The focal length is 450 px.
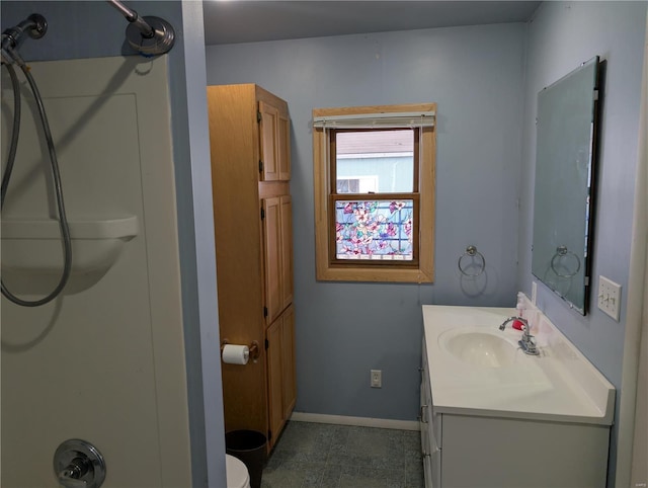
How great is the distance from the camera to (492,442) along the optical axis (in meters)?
1.56

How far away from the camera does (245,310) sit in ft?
7.78

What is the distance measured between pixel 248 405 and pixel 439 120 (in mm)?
1985

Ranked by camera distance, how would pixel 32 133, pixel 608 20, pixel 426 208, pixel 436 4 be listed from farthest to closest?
pixel 426 208 > pixel 436 4 > pixel 608 20 > pixel 32 133

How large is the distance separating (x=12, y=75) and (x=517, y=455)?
1827mm

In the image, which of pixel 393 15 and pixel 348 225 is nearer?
pixel 393 15

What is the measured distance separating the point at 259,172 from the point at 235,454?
1456 mm

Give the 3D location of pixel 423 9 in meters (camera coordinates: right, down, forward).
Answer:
(0.53, -1.24, 2.35)

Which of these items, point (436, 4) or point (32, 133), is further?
point (436, 4)

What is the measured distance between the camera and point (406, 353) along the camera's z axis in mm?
2908

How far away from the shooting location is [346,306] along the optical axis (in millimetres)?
2941

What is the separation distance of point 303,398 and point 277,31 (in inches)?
92.9

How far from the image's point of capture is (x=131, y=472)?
1106 mm

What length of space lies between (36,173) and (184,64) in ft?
1.45

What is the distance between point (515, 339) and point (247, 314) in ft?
4.48

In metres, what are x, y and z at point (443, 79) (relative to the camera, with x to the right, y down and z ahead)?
(0.71, -0.98, 2.65)

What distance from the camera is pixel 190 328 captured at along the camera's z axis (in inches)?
41.5

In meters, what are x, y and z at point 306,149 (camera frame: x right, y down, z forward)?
(-0.11, -0.60, 2.83)

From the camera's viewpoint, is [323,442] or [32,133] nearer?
[32,133]

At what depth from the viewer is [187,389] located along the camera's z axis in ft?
3.50

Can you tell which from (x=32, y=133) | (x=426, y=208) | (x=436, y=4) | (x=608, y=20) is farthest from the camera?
(x=426, y=208)

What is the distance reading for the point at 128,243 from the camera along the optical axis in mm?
1037

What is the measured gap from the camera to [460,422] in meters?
1.56
